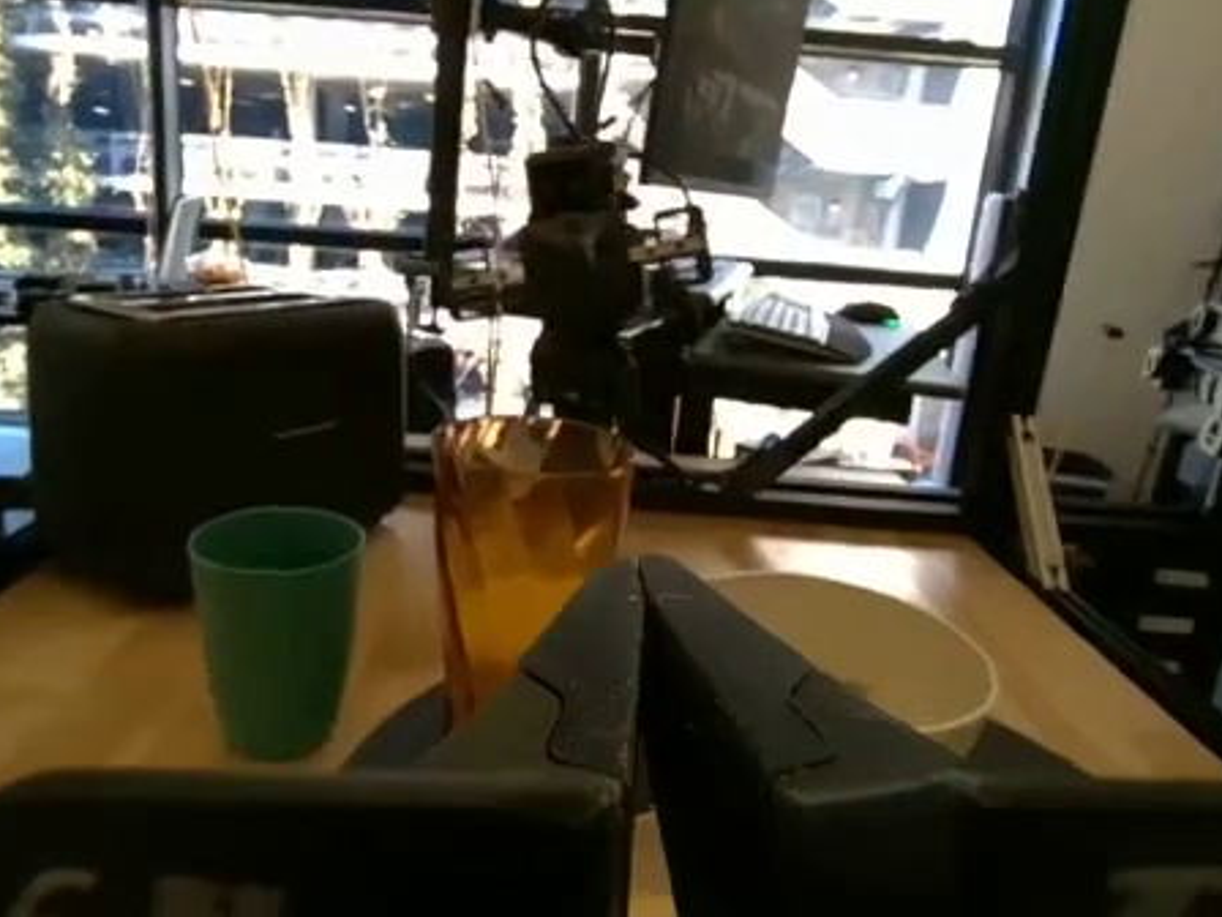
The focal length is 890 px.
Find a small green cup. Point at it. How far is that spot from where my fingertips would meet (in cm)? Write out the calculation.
Where the fingertips would meet: pixel (630, 589), depth ≈ 11.0 cm
Small green cup: pixel (301, 544), depth ≈ 43.4 cm
Forward = object depth − fingertip depth = 43.4 − 11.0 = 32.4 cm
Right of the fingertips ≈ -13.1 cm
Down from the fingertips ≈ 3.5 cm
Distance = √(forward² + right² + down²) = √(32.4² + (-13.1)² + 3.5²) = 35.1 cm
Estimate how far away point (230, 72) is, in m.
3.241
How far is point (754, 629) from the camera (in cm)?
8.4
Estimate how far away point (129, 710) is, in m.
0.441
